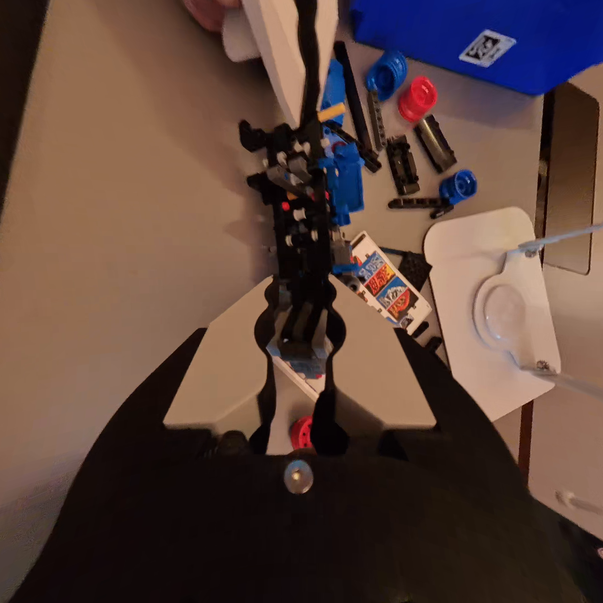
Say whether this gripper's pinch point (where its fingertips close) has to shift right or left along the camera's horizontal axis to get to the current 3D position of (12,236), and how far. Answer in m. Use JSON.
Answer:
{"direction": "left", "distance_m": 0.190}

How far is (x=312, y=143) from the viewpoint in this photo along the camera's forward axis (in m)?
0.161

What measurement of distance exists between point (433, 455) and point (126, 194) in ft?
0.767

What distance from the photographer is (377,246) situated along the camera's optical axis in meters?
0.249

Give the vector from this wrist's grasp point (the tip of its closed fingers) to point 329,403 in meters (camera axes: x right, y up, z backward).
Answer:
(0.023, -0.101, -0.061)

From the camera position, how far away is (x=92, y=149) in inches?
7.10

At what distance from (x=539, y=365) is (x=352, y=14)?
0.410m

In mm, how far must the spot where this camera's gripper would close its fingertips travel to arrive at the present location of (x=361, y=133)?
177

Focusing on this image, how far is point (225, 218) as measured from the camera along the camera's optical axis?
207mm

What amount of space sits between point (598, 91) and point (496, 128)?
22.4 centimetres

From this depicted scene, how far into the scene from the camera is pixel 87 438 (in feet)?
0.572

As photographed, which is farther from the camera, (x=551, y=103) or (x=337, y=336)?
(x=551, y=103)

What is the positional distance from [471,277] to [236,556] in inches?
12.49

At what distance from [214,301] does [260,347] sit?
0.426 ft

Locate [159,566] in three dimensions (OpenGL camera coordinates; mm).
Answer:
(-22, -41, -39)

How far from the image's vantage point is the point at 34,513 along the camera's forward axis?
0.164 metres

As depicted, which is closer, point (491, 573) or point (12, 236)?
point (491, 573)

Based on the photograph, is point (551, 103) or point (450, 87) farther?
point (551, 103)

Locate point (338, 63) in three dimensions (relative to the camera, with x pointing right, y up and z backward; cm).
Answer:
(3.4, 21.6, -23.0)

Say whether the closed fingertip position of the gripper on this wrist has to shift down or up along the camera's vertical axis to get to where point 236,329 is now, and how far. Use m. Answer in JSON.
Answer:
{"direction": "down", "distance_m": 0.025}

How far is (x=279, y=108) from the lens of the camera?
223 mm

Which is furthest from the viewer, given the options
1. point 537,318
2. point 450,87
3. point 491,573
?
point 537,318

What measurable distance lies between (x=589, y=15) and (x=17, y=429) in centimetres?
55.2

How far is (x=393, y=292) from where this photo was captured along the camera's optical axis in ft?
0.808

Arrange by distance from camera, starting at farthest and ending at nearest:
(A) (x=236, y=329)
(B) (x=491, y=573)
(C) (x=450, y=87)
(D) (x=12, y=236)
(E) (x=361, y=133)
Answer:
(C) (x=450, y=87) → (E) (x=361, y=133) → (D) (x=12, y=236) → (A) (x=236, y=329) → (B) (x=491, y=573)

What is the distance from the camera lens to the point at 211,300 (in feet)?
0.663

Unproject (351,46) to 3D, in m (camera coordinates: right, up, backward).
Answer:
(0.049, 0.248, -0.246)
